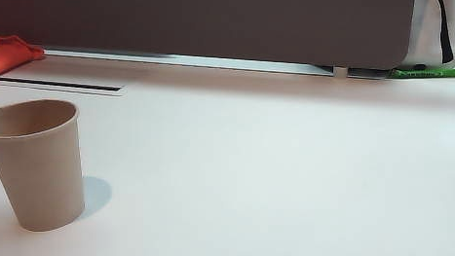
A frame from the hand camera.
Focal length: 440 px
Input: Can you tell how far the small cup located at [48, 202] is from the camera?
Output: ~0.366 m
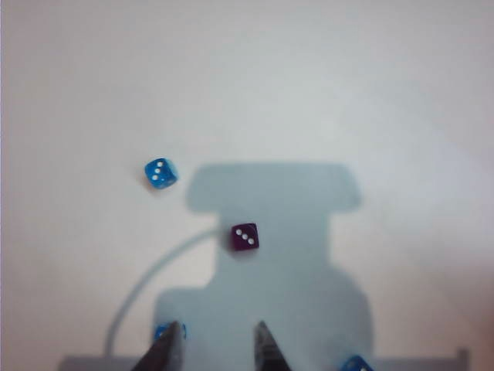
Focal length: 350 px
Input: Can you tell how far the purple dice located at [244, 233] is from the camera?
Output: ~0.162 m
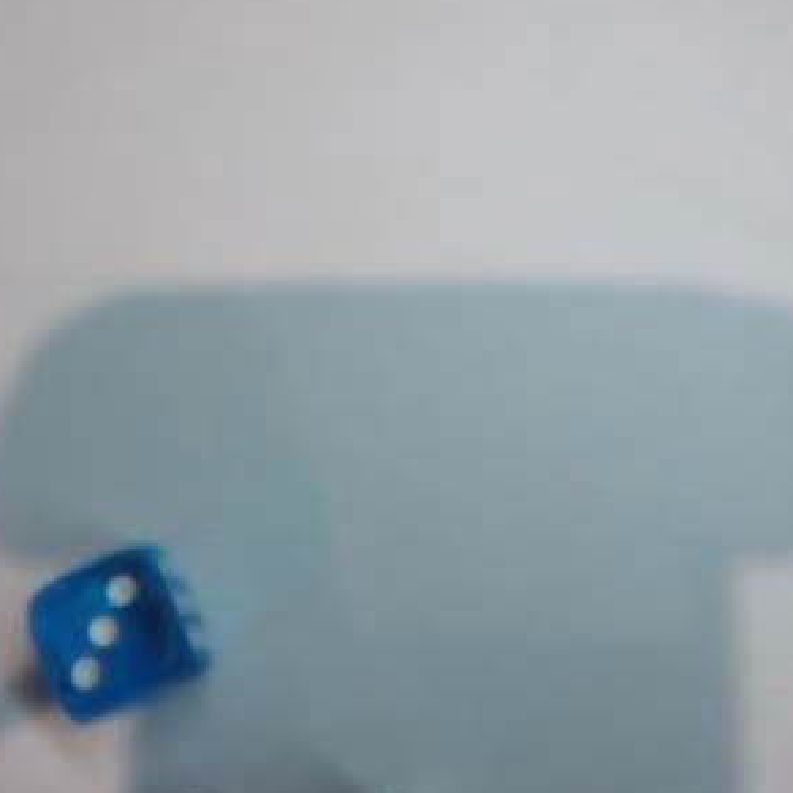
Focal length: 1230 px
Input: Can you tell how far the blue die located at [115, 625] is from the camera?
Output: ~0.102 m
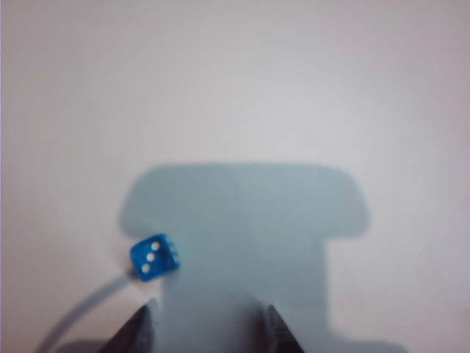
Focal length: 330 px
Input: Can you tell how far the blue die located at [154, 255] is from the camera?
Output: ~0.102 m
